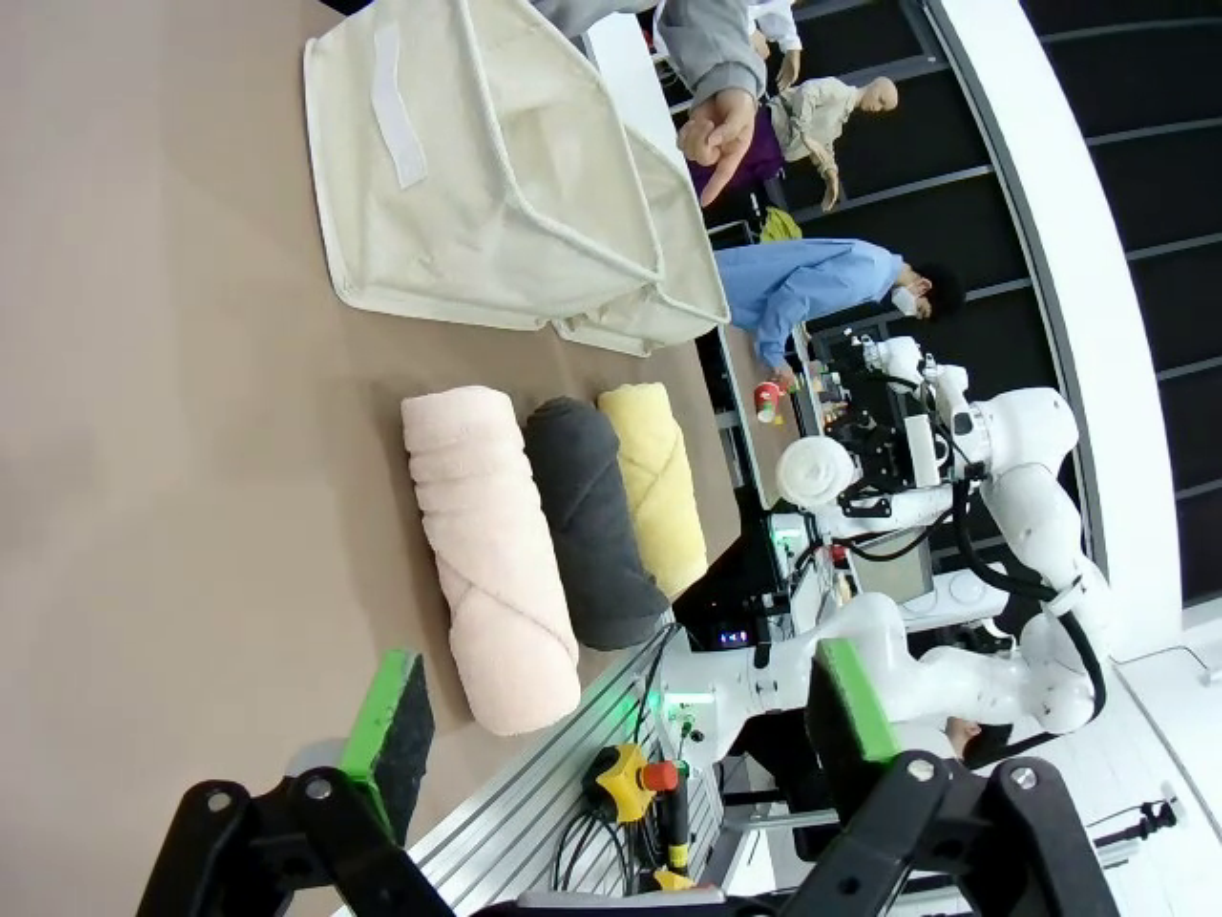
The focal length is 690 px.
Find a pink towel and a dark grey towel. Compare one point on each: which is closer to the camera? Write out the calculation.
Pink towel: at (485, 526), depth ≈ 40.1 cm
Dark grey towel: at (617, 602), depth ≈ 53.9 cm
Comparison: 40.1 < 53.9
Closer to the camera: pink towel
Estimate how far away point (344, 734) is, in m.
0.326
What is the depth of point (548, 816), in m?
0.718
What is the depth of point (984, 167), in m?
3.482
